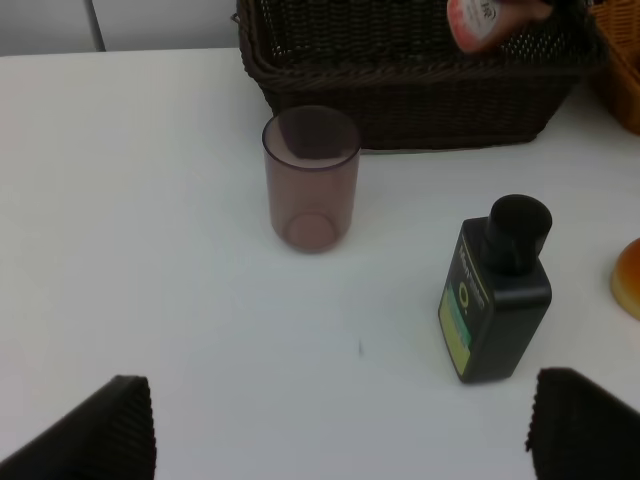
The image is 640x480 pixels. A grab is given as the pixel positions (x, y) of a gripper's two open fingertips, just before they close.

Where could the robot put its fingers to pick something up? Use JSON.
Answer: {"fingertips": [[249, 168], [371, 172]]}

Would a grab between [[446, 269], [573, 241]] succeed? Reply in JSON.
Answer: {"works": true}

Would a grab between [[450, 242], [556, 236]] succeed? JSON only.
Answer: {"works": true}

